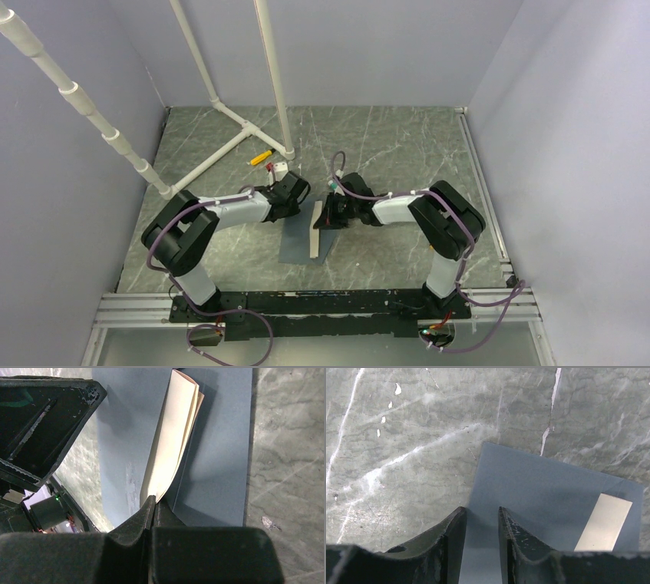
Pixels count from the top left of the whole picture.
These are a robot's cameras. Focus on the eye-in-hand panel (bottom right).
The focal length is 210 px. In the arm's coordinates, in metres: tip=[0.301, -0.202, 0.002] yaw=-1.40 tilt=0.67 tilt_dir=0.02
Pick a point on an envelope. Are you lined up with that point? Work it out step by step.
Envelope: at (546, 485)
Spot straight below the gripper: (480, 507)
Error right in the picture ≈ 0.049 m
Error up in the picture ≈ 0.017 m
Picture right, in the arm's axes = (cos(yaw), sin(yaw)) = (cos(-1.40), sin(-1.40)) = (0.170, -0.985)
Picture up, in the arm's axes = (-sin(yaw), cos(yaw)) = (0.985, 0.170)
Move = error right · picture right + error up · picture up = 0.049 · (0.170, -0.985) + 0.017 · (0.985, 0.170) = (0.025, -0.045) m
New position = tip + move = (0.301, -0.202) + (0.025, -0.045) = (0.326, -0.247) m
Distance to move = √(0.025² + (-0.045)²) = 0.051 m
Lined up (within 0.02 m)? 0.051 ≥ 0.02, so no
